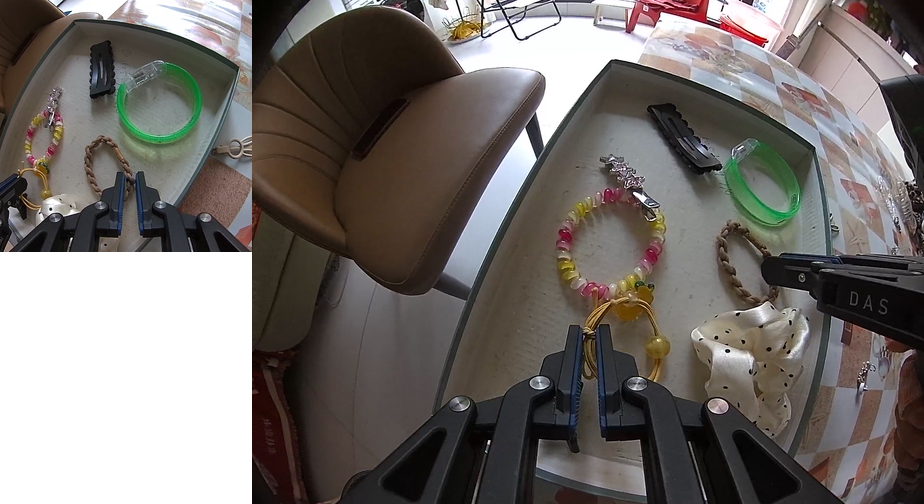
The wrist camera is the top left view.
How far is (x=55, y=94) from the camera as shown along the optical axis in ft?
0.54

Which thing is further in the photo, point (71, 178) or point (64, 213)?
point (71, 178)

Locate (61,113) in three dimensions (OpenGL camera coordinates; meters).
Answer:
(-0.076, 0.016, -0.162)

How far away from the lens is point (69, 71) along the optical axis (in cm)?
17.3

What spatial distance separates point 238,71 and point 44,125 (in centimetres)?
21.4

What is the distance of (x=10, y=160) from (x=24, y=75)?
378mm

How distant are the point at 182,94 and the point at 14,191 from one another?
0.666 feet

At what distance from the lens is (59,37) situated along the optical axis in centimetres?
15.9

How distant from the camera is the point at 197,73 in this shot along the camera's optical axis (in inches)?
5.12

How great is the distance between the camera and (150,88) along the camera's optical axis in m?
0.14

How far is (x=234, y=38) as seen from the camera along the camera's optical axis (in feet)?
0.43

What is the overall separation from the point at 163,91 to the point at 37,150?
162mm

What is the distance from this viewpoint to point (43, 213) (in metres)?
0.10

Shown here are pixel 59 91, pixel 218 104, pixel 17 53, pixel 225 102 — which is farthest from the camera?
pixel 17 53

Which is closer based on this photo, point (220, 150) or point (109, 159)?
point (220, 150)

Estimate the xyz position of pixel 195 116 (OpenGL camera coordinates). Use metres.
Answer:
(0.059, 0.009, -0.115)

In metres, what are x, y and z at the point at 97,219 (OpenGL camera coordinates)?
(-0.015, -0.048, -0.064)

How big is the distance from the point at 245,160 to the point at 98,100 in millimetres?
162

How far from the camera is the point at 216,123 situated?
0.337ft

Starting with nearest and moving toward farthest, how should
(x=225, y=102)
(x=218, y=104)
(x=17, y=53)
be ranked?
(x=225, y=102) → (x=218, y=104) → (x=17, y=53)

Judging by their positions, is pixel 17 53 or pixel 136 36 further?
pixel 17 53

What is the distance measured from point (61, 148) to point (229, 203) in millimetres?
183

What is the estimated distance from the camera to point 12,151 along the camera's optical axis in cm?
16.9
